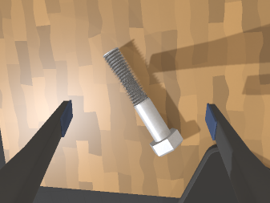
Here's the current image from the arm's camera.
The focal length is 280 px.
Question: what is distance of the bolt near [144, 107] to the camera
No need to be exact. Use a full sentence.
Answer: The range from the camera to the bolt near [144, 107] is 176 millimeters.

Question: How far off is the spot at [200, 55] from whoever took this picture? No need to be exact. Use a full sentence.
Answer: The depth at the spot at [200, 55] is 172 millimeters.

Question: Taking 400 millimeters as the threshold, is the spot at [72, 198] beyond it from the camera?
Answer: No

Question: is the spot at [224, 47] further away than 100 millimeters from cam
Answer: Yes

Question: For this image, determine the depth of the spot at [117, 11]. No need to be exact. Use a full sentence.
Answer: The depth of the spot at [117, 11] is 180 millimeters.

